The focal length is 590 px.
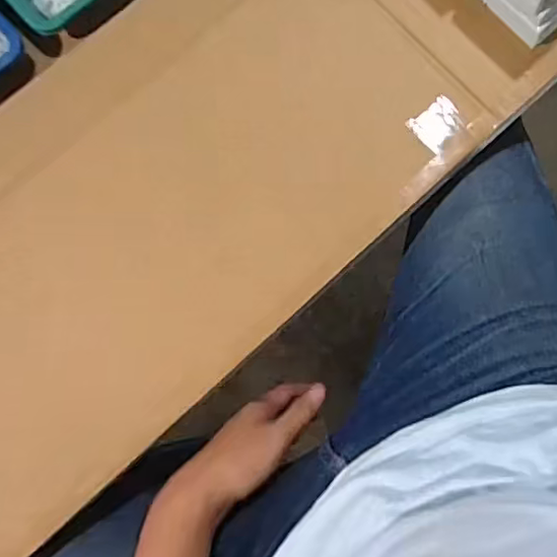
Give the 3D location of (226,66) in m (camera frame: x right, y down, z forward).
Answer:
(-0.047, -0.213, 0.582)

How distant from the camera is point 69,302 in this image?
61.3cm

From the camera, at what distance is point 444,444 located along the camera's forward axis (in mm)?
426

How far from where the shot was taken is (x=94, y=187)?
0.60 meters

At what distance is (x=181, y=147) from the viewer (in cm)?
59.4

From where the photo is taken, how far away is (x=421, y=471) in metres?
0.41

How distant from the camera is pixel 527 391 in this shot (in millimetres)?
436

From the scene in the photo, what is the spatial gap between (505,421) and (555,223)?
19.8cm

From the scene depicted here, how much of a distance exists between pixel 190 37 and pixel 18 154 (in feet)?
0.65

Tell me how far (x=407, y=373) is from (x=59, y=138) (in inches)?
15.60

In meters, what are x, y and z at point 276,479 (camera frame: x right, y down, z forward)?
(0.006, 0.166, 0.546)

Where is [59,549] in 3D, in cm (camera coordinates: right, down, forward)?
(-18.5, 23.5, 62.2)

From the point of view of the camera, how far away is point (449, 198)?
1.804 feet

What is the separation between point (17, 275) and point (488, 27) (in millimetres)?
503

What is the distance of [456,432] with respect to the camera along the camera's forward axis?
431mm

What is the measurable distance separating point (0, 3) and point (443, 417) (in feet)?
1.78

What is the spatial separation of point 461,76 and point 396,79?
0.06 meters

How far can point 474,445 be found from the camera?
0.41 meters
